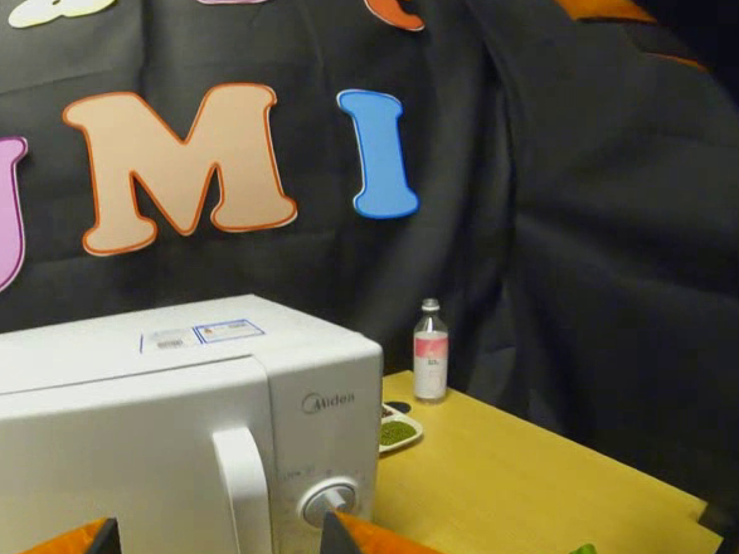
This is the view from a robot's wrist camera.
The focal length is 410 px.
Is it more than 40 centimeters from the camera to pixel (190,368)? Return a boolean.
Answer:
false
